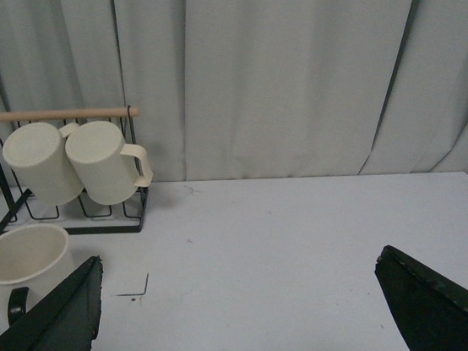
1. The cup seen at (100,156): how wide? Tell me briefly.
Best guess: 83 millimetres.
